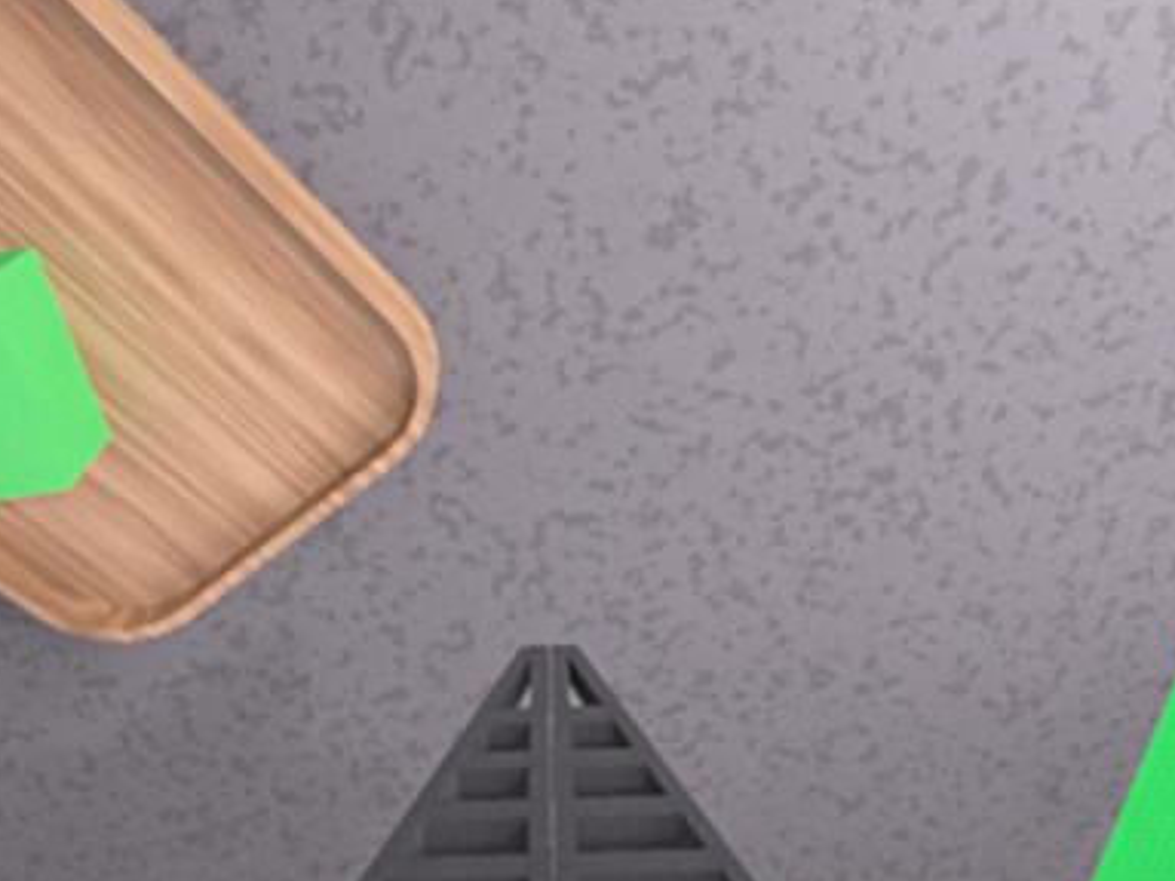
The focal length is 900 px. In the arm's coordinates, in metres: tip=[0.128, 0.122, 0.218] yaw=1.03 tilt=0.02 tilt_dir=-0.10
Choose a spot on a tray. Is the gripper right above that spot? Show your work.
Tray: at (136, 259)
Spot straight below the gripper: (539, 304)
Gap right in the picture ≈ -0.115 m
Gap up in the picture ≈ 0.018 m
Picture right, in the arm's axes = (cos(yaw), sin(yaw)) = (cos(1.03), sin(1.03)) = (0.515, 0.857)
Picture up, in the arm's axes = (-sin(yaw), cos(yaw)) = (-0.857, 0.515)
Move = gap right * picture right + gap up * picture up = -0.115 * (0.515, 0.857) + 0.018 * (-0.857, 0.515) = (-0.075, -0.089) m
Goal = tip + move = (0.128, 0.122) + (-0.075, -0.089) = (0.053, 0.033) m
Distance to move = sqrt((-0.075)^2 + (-0.089)^2) = 0.116 m
Lined up (within 0.02 m)? 0.116 >= 0.02, so no
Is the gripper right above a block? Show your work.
Block: at (7, 369)
Spot straight below the gripper: (539, 304)
Gap right in the picture ≈ -0.141 m
Gap up in the picture ≈ -0.002 m
Picture right, in the arm's axes = (cos(yaw), sin(yaw)) = (cos(1.03), sin(1.03)) = (0.515, 0.857)
Picture up, in the arm's axes = (-sin(yaw), cos(yaw)) = (-0.857, 0.515)
Move = gap right * picture right + gap up * picture up = -0.141 * (0.515, 0.857) + (-0.002) * (-0.857, 0.515) = (-0.071, -0.122) m
Goal = tip + move = (0.128, 0.122) + (-0.071, -0.122) = (0.057, 0.000) m
Distance to move = sqrt((-0.071)^2 + (-0.122)^2) = 0.141 m
Lined up (within 0.02 m)? 0.141 >= 0.02, so no
